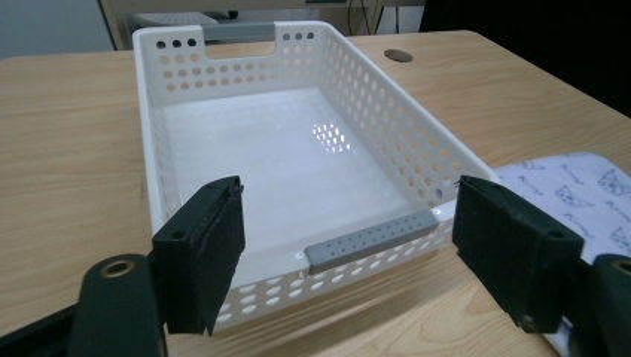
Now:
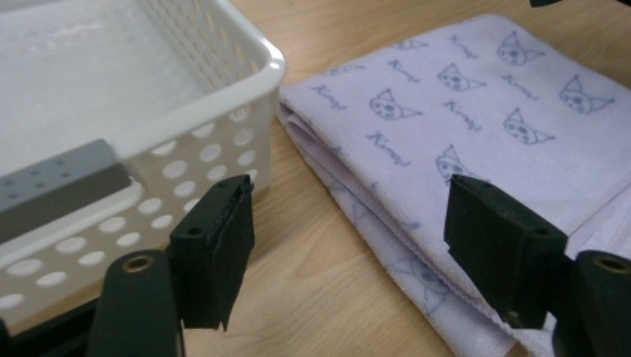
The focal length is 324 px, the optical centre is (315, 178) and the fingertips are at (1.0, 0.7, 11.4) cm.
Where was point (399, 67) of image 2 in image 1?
[526, 182]
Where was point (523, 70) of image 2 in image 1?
[620, 199]
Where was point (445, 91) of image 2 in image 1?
[563, 205]
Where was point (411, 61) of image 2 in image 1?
[534, 179]
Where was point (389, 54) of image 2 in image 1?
[517, 170]
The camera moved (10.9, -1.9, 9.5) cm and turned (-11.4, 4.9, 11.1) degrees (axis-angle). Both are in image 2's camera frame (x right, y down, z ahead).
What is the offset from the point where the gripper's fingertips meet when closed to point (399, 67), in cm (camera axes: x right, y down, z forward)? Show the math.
In image 1: (526, 182)
Lens distortion: small
Without the rotation = (526, 182) rotated by (11.4, -4.9, -11.1) degrees = (485, 81)
Disparity in x = 485 - 399 = 86 px
Pixels from centre = 485 - 315 = 170 px
Depth = (focal length · move right - pixels from centre · move ahead) / disparity = (324 · 10.9 - 170 · 9.5) / 86 = (3531.6 - 1615) / 86 = 1916.6 / 86 = 22.3 cm
Right of the camera = (x - centre x) · depth / focal length = (399 - 315) · 22.3 / 324 = 5.8 cm
Down from the camera = (y - centre y) · depth / focal length = (67 - 178) · 22.3 / 324 = -7.6 cm
Offset = (right, down, depth) - fingertips = (5.8, -7.6, 22.3) - (1.0, 0.7, 11.4) = (4.8, -8.3, 10.9) cm
Between the fingers? no
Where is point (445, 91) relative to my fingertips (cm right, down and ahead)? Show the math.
In image 1: (563, 205)
Lens distortion: small
Without the rotation = (563, 205) rotated by (11.4, -4.9, -11.1) degrees = (520, 97)
Disparity in x = 520 - 445 = 75 px
Pixels from centre = 520 - 315 = 205 px
Depth = (focal length · move right - pixels from centre · move ahead) / disparity = (324 · 10.9 - 205 · 9.5) / 75 = (3531.6 - 1947.5) / 75 = 1584.1 / 75 = 21.1 cm
Right of the camera = (x - centre x) · depth / focal length = (445 - 315) · 21.1 / 324 = 8.5 cm
Down from the camera = (y - centre y) · depth / focal length = (91 - 178) · 21.1 / 324 = -5.7 cm
Offset = (right, down, depth) - fingertips = (8.5, -5.7, 21.1) - (1.0, 0.7, 11.4) = (7.5, -6.4, 9.7) cm
Between the fingers? no
